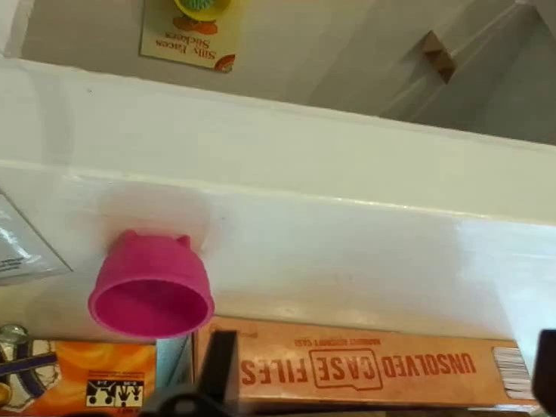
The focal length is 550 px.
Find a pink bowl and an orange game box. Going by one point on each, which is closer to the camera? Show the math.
Pink bowl: at (149, 301), depth ≈ 29.8 cm
Orange game box: at (307, 363), depth ≈ 35.0 cm
Comparison: 29.8 < 35.0
Closer to the camera: pink bowl
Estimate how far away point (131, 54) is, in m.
0.613
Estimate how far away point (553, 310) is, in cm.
39.0
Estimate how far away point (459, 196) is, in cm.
29.7
